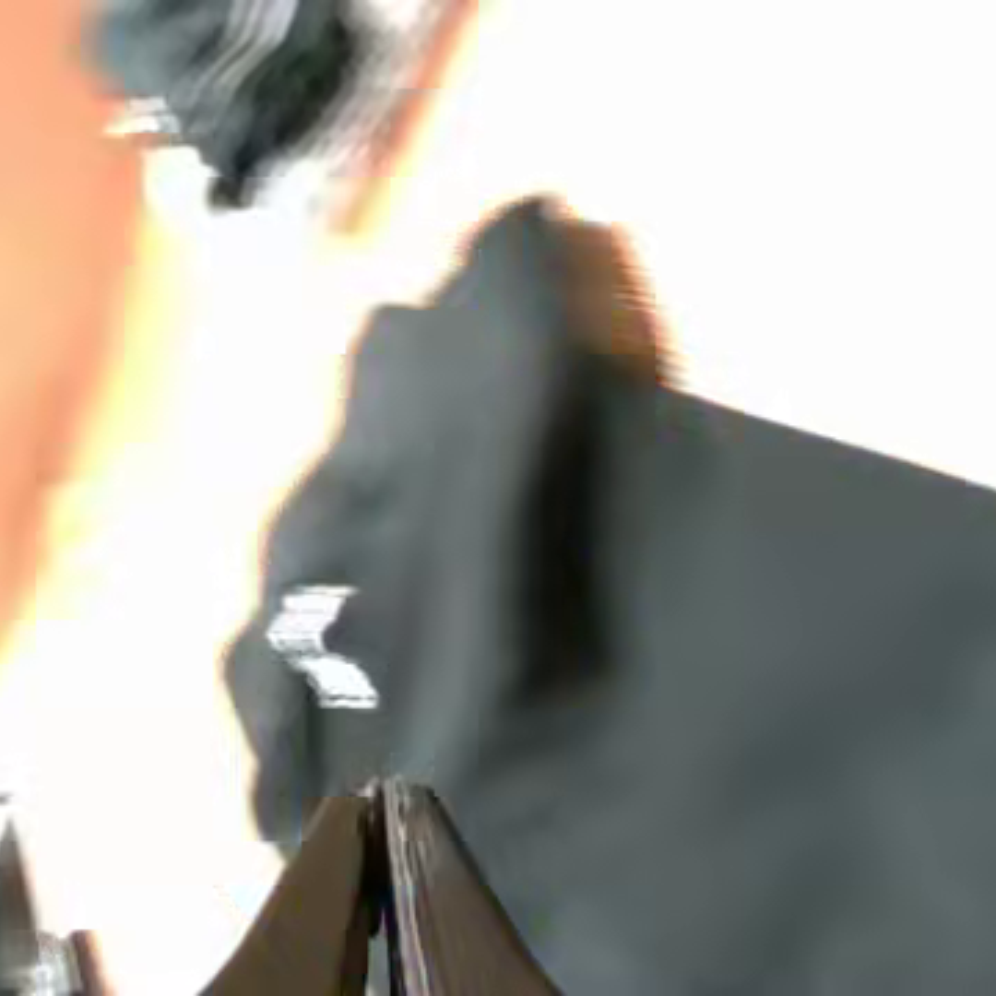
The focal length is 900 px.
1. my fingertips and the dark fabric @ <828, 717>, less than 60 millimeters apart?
no
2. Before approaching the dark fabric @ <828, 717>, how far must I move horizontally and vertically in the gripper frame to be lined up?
80 millimeters to the right, then 32 millimeters down
